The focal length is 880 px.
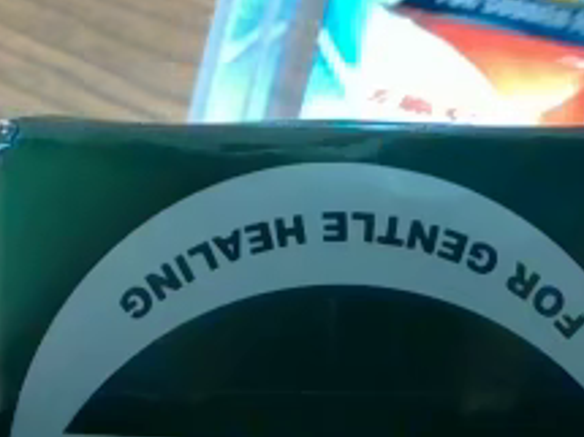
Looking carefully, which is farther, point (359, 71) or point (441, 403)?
point (359, 71)

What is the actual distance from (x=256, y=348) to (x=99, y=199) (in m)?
0.018

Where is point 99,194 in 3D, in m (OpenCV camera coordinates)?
(-0.016, -0.002, 0.077)

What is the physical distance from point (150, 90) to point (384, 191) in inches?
10.53

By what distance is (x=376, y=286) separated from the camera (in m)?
0.075

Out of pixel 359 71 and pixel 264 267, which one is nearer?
pixel 264 267

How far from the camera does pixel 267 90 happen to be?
321mm

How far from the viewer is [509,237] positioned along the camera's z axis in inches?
2.93

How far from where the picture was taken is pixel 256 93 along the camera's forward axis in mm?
322

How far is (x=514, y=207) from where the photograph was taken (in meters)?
0.074

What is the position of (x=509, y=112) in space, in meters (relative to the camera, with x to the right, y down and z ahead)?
(0.066, -0.032, 0.263)

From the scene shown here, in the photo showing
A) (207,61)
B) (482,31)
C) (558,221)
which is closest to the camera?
(558,221)

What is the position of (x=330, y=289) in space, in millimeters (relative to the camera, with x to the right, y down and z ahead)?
(3, 6, 75)

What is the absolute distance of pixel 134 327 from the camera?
7.6 centimetres

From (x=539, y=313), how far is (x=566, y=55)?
20.6 centimetres

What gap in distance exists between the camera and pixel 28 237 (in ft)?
0.254

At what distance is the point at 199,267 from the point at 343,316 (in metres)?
0.013

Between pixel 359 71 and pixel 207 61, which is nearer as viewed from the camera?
pixel 359 71

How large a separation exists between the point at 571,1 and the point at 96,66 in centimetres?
17.6

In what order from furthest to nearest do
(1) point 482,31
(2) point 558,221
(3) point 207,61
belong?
(3) point 207,61 > (1) point 482,31 > (2) point 558,221

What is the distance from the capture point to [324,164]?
7.5 cm

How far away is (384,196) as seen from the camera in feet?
0.244
